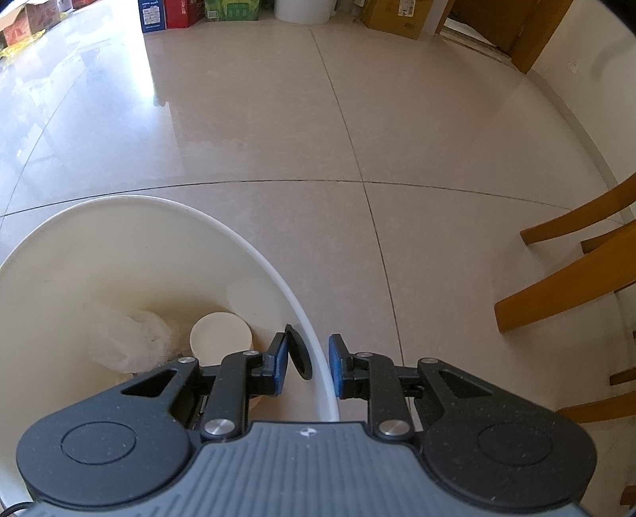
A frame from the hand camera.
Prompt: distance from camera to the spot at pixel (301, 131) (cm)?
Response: Around 55.3 centimetres.

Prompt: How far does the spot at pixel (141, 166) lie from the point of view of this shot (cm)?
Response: Around 47.5 centimetres.

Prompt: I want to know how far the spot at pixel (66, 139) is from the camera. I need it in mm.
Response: Around 480 millimetres.

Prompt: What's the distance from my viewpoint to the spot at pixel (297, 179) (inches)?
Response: Around 19.8 inches.

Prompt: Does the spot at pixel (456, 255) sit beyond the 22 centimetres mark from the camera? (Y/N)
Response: Y.

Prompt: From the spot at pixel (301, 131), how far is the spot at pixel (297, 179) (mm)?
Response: Around 134 millimetres.

